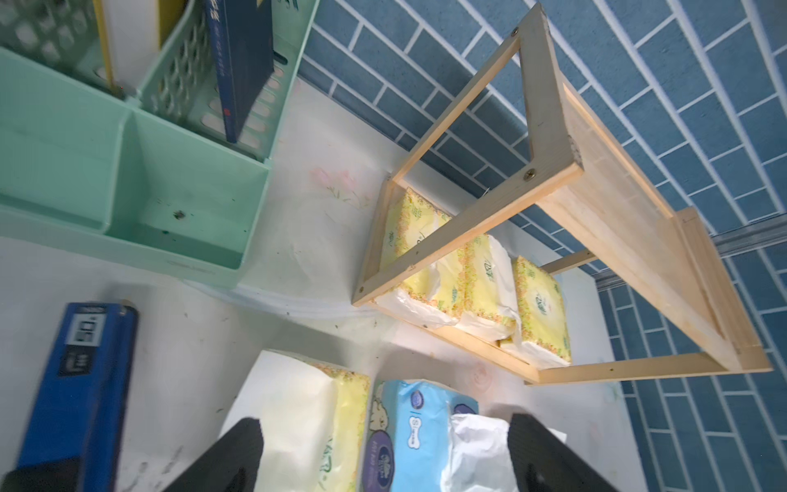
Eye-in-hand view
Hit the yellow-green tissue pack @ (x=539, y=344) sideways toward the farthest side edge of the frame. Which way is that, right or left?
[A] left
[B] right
A
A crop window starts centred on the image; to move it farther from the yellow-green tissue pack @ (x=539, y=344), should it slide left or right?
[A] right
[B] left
B
